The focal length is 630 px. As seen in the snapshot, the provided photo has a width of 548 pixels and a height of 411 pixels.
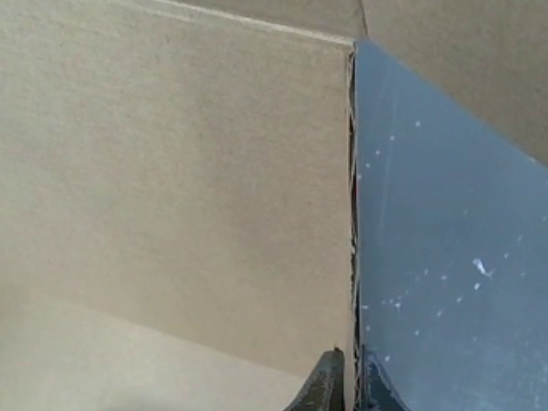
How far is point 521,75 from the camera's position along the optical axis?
3.21 inches

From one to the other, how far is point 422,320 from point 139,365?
15.6cm

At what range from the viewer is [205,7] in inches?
4.30

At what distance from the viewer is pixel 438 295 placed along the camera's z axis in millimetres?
325

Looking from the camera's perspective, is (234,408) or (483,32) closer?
(483,32)

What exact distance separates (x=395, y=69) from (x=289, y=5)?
27.2 centimetres

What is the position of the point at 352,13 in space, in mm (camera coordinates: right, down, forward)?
(12, -28, 96)

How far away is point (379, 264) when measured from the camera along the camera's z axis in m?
0.34

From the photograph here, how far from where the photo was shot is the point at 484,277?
1.055 ft

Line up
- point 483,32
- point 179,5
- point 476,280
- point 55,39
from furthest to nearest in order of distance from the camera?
point 476,280 → point 55,39 → point 179,5 → point 483,32

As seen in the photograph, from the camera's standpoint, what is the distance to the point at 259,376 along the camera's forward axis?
1.091 ft

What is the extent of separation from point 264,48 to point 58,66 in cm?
5.5

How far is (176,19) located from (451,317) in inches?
9.84

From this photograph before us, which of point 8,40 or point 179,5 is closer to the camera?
point 179,5

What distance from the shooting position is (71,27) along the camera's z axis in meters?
0.13

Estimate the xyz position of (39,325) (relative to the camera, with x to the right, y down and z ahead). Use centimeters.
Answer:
(-13.0, 6.8, 36.6)

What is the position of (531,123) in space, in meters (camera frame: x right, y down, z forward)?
(0.037, -0.012, 0.087)

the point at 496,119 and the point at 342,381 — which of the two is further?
the point at 342,381

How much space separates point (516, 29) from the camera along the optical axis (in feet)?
0.25

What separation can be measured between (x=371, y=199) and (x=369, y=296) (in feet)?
0.18

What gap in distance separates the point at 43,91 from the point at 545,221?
0.26 metres

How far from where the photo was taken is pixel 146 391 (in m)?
0.34

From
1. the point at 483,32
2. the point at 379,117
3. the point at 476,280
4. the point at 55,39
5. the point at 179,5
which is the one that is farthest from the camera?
the point at 379,117
